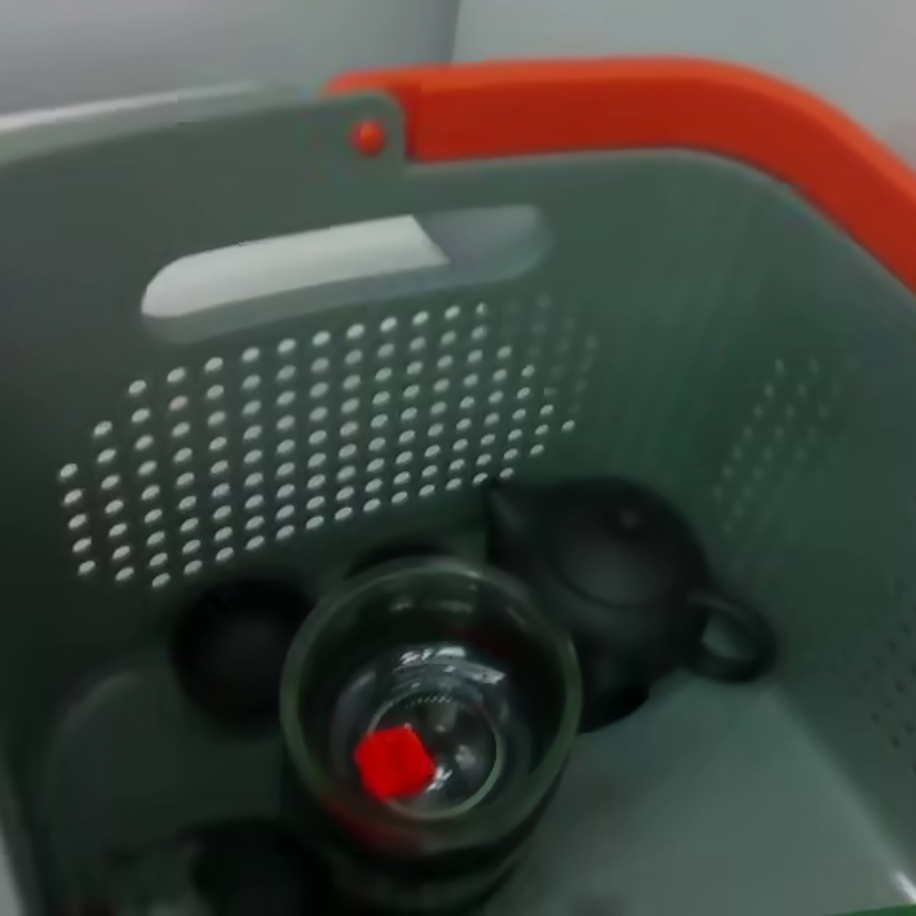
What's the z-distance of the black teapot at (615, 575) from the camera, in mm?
379 millimetres

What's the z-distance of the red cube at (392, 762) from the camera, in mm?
337 millimetres

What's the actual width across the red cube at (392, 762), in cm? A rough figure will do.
2 centimetres

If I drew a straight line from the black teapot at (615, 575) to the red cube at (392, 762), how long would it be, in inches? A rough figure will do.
4 inches

